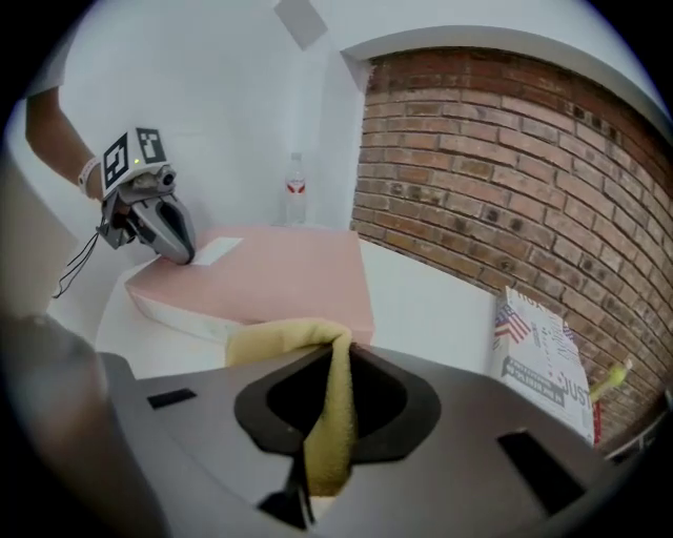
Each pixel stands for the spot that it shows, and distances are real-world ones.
From the spot at pixel (274,284) to the spot at pixel (240,145) it is 545 millimetres.
In camera coordinates, the spot at pixel (240,145) has a depth of 393 millimetres.
From the look of it, the spot at pixel (473,260) is 420 millimetres from the camera.
Of the spot at pixel (469,356) and the spot at pixel (340,123), the camera is farther from the spot at pixel (340,123).
